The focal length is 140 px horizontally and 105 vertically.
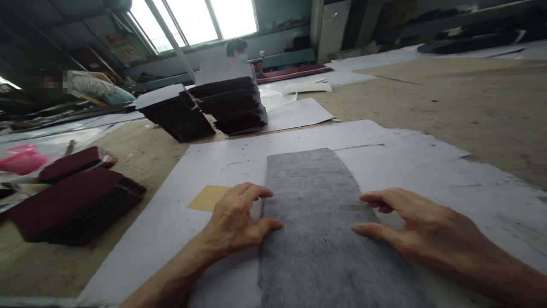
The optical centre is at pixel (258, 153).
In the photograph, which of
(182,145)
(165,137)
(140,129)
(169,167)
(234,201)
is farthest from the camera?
(140,129)

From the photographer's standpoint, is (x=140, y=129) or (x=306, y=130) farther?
(x=140, y=129)

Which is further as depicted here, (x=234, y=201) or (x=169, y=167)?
(x=169, y=167)

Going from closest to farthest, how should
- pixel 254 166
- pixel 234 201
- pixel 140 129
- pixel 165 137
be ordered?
pixel 234 201 → pixel 254 166 → pixel 165 137 → pixel 140 129

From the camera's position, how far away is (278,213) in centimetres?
22.2

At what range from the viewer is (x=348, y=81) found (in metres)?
0.695

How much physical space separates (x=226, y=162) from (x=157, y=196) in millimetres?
188

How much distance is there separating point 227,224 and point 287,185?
139 mm

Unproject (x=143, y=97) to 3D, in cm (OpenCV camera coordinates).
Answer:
(-35.0, -22.8, 41.7)

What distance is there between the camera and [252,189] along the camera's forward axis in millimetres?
198

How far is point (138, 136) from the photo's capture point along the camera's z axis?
24.87 inches

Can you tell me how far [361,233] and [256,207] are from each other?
0.495ft

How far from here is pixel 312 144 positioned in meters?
0.367

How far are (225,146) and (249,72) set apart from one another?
0.280 metres

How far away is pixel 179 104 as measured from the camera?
1.308 feet

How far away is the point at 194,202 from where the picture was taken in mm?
286

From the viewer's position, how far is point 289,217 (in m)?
0.212

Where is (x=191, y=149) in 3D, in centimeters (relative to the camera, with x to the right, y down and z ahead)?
(-23.3, -2.2, 47.3)

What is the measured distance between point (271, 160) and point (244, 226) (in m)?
0.209

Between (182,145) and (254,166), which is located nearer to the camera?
(254,166)

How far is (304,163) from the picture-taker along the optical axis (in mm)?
309

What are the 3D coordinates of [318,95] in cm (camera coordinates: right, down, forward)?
(28.1, -37.3, 65.0)

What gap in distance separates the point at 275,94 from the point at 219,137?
1.649 feet
